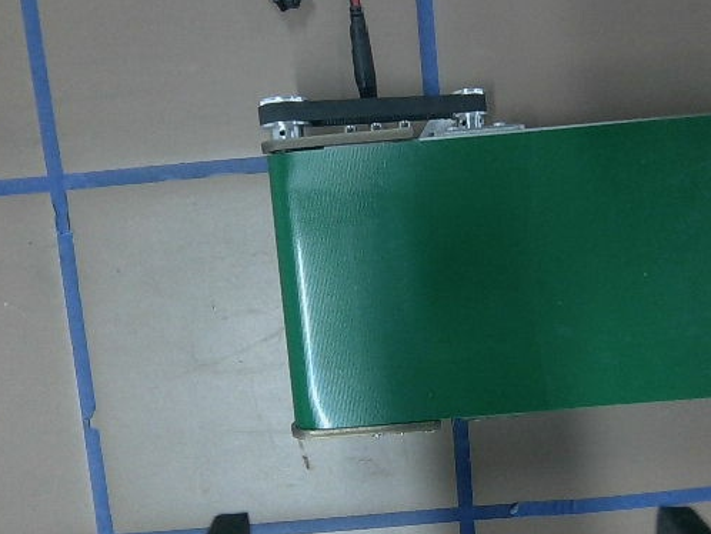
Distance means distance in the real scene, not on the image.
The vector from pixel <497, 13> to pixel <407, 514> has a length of 323 mm.
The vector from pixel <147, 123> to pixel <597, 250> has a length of 278 mm.
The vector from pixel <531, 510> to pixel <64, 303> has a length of 331 mm.
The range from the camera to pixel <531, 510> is 427 mm.
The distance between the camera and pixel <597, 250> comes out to 341 mm.
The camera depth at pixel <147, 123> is 420 mm.
